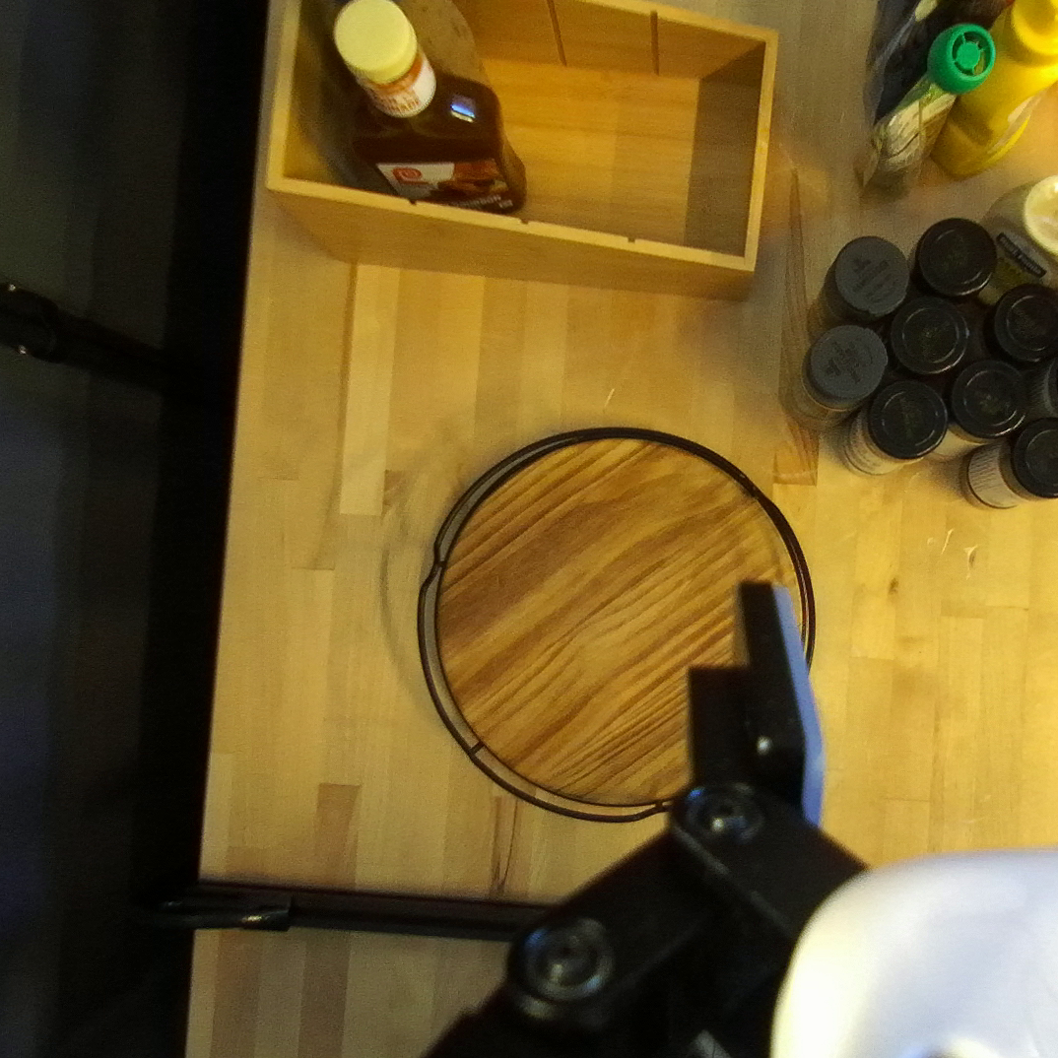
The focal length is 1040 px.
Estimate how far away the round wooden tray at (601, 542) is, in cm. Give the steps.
Actual span ≈ 24.4 cm
Edges: (467, 751), (736, 469)
Span in the image = sqrt((736 - 467)^2 + (751 - 469)^2) = 390 px
Distance from the camera = focal length * actual span / span in the image = 1040 * 24.4 / 390 = 65.1 cm
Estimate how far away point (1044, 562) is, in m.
0.667
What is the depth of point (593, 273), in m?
0.646
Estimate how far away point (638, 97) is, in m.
0.672
